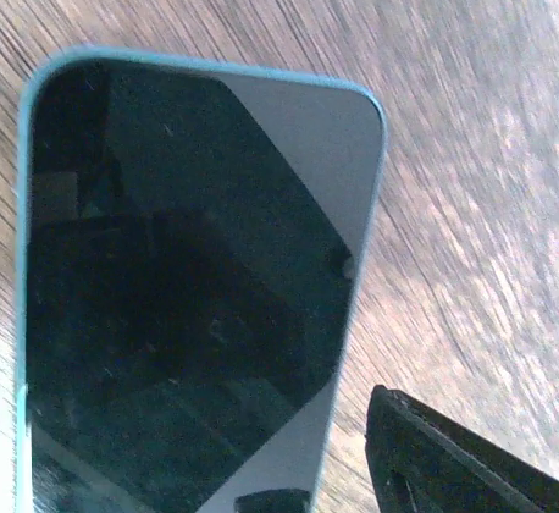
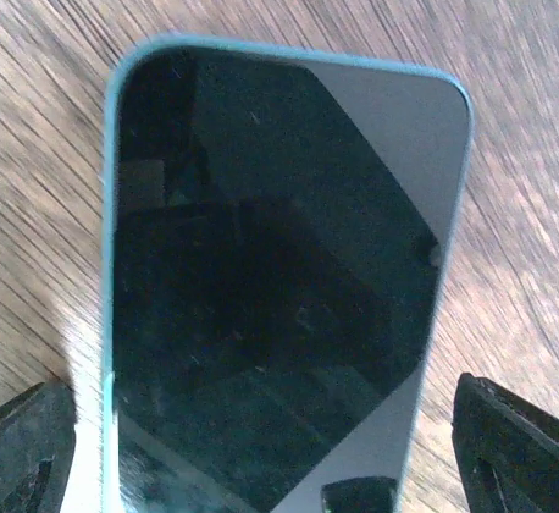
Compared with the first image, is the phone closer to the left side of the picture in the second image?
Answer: no
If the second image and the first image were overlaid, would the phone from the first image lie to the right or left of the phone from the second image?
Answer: left
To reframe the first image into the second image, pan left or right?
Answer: left
